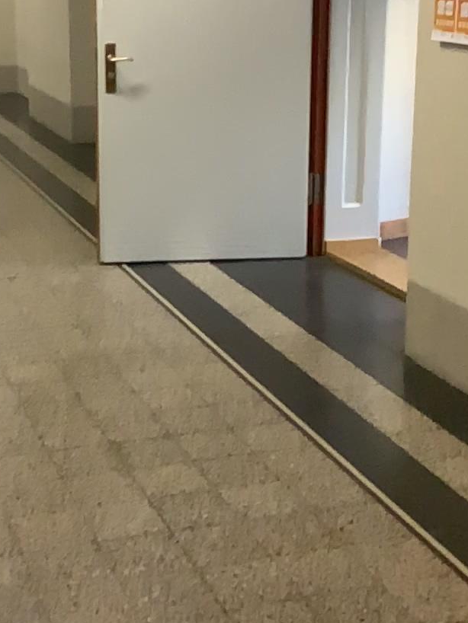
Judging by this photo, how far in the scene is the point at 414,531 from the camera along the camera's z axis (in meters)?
3.34

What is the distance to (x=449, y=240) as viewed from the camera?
14.0 feet

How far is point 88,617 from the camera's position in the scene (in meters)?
2.88

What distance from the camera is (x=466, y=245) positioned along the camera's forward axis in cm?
421

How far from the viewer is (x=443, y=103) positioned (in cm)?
417

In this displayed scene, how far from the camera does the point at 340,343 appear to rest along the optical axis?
4745 millimetres

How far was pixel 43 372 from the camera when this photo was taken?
4429 mm

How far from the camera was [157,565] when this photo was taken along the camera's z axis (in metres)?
3.12
